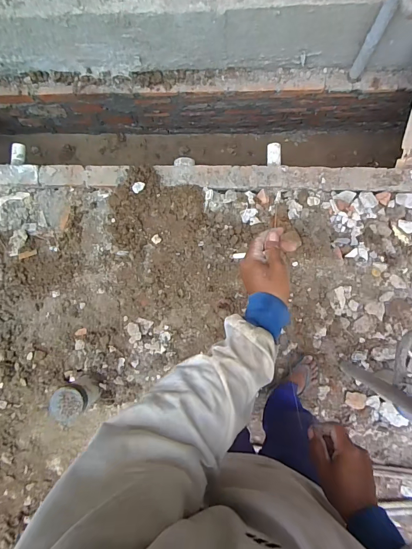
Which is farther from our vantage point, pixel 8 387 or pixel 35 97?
pixel 35 97

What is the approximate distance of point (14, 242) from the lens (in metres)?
1.484

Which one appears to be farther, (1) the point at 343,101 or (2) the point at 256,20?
(1) the point at 343,101

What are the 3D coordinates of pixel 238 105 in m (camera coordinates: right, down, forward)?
(0.151, -0.796, 1.641)

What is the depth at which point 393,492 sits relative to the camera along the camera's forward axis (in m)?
1.282

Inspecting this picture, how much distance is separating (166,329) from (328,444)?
96.0cm

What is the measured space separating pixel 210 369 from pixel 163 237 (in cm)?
108.8

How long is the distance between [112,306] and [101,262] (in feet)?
0.624

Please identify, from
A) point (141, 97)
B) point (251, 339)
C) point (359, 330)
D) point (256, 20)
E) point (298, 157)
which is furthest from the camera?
point (298, 157)

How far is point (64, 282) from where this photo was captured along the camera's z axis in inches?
57.98

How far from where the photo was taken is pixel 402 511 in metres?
1.266

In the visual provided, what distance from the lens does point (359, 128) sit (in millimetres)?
1782

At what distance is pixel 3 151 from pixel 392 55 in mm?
1914

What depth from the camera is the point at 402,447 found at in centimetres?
131.4

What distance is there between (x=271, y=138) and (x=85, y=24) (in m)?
1.010

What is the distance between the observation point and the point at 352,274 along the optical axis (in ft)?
4.604

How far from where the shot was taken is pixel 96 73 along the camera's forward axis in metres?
1.486

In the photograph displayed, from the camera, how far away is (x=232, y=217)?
1.471 m

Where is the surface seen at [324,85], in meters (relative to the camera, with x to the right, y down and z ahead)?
(0.505, -0.803, 1.479)

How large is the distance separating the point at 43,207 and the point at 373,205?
1412 millimetres

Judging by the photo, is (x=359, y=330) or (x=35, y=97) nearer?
(x=359, y=330)

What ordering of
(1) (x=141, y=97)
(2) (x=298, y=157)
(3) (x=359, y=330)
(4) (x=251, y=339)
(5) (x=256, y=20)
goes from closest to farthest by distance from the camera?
(4) (x=251, y=339) < (5) (x=256, y=20) < (3) (x=359, y=330) < (1) (x=141, y=97) < (2) (x=298, y=157)

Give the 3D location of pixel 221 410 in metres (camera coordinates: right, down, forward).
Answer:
(0.019, 0.163, 0.418)
